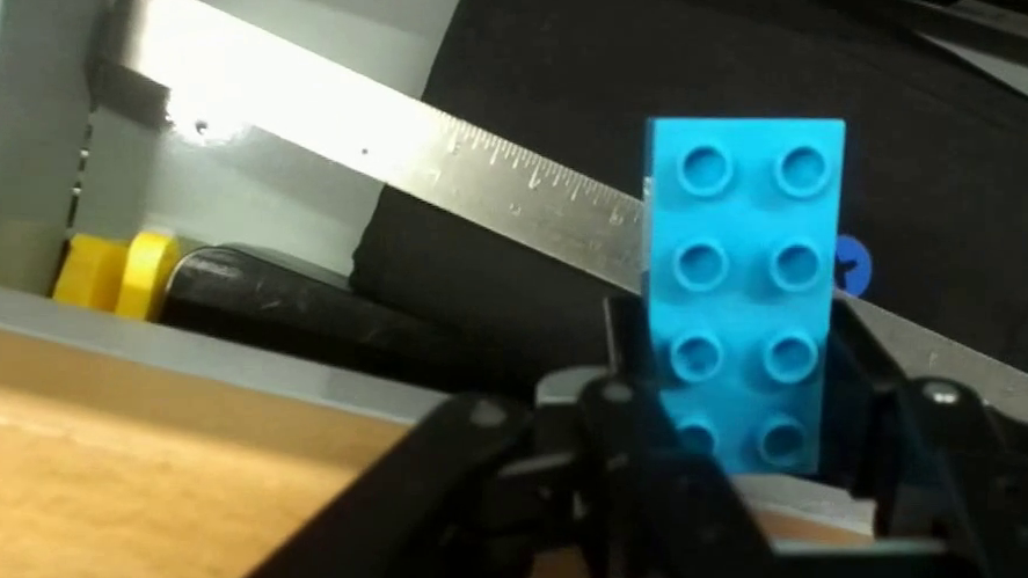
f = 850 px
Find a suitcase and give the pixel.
I don't see any suitcase in this image.
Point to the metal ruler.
(393, 134)
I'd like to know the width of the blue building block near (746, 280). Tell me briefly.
The blue building block near (746, 280) is approximately 3.4 centimeters in width.
